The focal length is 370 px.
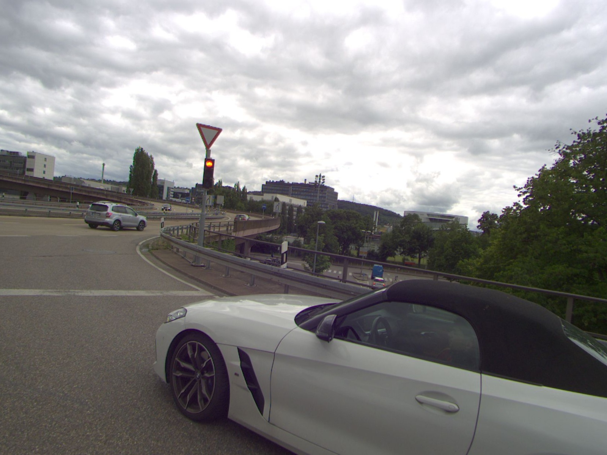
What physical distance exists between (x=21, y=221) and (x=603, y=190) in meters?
30.0

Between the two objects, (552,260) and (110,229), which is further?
(110,229)

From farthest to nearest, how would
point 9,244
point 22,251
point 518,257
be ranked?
point 518,257 > point 9,244 > point 22,251

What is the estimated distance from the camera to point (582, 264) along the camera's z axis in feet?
45.6

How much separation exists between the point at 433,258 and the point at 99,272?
57163 millimetres

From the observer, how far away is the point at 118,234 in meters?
22.4

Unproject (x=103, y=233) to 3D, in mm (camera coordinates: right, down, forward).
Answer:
(-11400, 348, 21492)

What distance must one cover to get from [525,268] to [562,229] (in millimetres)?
3244

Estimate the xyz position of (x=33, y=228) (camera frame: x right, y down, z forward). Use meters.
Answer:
(-13.99, 0.03, 19.58)

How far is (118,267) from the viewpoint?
10.1 metres

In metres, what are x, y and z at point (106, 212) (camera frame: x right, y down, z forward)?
(-12.03, -0.86, 23.05)

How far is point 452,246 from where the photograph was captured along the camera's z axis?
5267 cm

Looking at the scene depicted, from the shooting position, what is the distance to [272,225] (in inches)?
2102

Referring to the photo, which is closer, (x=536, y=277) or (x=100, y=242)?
(x=536, y=277)

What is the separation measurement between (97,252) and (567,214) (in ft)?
56.5

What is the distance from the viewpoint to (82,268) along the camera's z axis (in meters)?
9.23

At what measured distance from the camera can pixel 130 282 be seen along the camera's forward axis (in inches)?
324

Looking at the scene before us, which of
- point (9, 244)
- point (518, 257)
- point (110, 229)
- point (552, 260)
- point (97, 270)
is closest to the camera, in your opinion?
point (97, 270)

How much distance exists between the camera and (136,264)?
36.5 feet

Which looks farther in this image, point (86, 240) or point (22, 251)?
point (86, 240)

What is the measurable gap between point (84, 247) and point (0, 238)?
257cm

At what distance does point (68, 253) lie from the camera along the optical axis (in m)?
11.6

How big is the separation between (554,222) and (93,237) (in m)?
21.6
